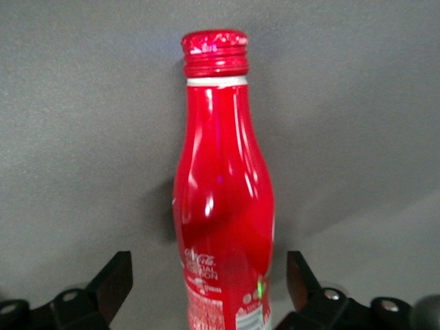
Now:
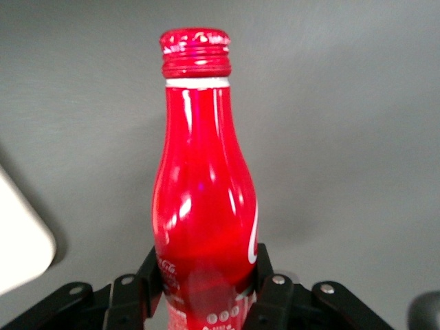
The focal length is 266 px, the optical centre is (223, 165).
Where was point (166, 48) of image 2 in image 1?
moved
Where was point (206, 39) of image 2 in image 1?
moved
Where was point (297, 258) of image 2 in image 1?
[367, 270]
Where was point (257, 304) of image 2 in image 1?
on the gripper
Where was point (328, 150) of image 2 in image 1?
[412, 88]
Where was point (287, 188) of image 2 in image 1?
[343, 166]
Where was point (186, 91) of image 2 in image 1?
moved
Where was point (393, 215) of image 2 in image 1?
out of view
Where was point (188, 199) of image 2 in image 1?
moved
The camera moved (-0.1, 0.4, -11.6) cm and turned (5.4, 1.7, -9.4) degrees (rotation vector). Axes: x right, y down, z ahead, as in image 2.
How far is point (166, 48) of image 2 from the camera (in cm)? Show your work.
In image 1: it moved, so can't triangulate
Depth by eye ≈ 10.6 cm
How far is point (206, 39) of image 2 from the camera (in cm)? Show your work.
In image 1: it moved, so can't triangulate
Depth by eye ≈ 10.2 cm
